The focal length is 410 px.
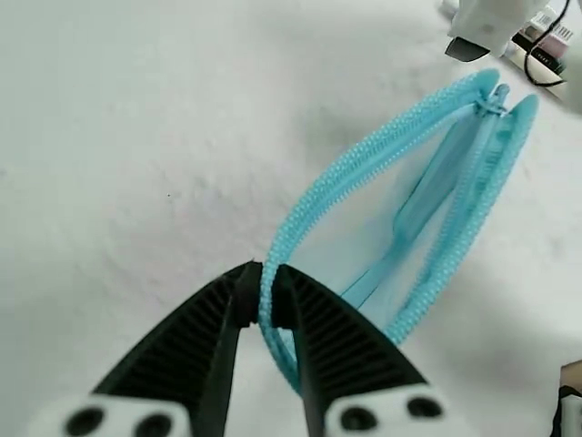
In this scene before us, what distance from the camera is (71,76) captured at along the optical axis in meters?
0.36

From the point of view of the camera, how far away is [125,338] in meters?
0.31

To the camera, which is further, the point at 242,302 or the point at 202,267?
the point at 202,267

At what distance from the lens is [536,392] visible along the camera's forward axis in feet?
0.94

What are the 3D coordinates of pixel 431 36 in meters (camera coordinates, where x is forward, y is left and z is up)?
(0.340, -0.116, 0.148)

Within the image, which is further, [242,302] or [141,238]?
[141,238]

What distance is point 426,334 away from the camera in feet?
0.98

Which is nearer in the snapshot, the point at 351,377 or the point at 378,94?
the point at 351,377

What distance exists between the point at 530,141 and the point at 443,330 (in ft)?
0.53

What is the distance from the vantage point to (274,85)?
342 mm

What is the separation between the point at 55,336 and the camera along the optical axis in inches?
12.41

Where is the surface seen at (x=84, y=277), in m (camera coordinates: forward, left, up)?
(0.323, 0.162, -0.047)

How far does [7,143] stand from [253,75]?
0.22m

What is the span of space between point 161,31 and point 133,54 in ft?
0.10

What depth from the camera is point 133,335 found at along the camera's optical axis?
0.31 meters

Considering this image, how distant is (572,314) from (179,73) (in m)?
0.36

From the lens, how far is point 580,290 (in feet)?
0.97

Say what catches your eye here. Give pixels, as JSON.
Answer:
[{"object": "slider", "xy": [496, 95]}, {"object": "pouch", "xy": [427, 209]}]
